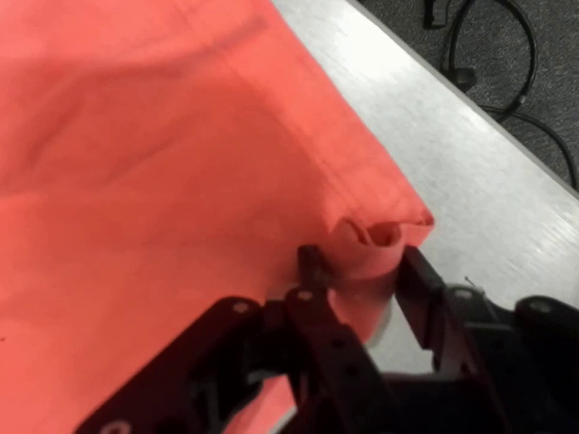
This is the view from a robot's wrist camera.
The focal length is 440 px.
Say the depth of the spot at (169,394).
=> It's 0.088 metres away.
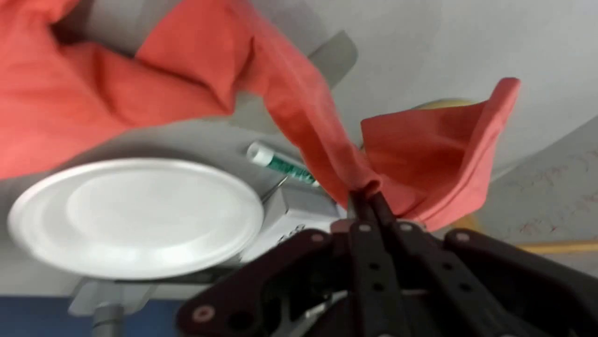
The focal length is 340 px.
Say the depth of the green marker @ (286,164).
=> It's 0.345 metres away.
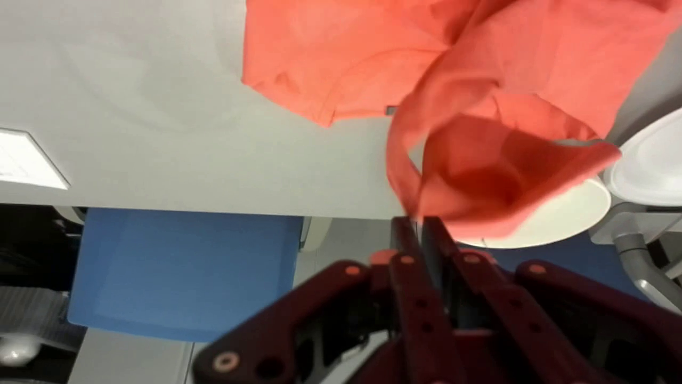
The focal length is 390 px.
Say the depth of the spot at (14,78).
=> It's 0.411 metres away.
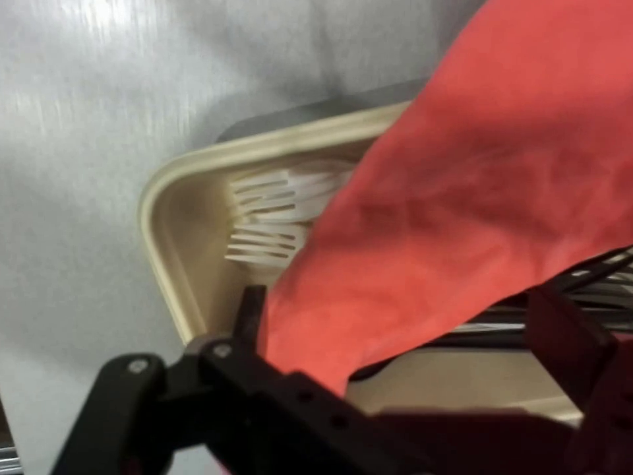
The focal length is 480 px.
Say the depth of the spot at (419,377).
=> It's 0.241 metres away.
